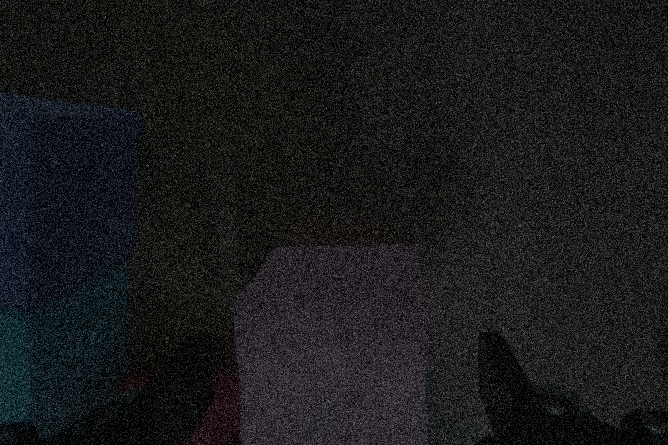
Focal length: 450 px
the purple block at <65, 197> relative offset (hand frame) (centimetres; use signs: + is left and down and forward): [8.9, -5.4, -1.4]
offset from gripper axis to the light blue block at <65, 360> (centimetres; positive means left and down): [9.6, 0.3]
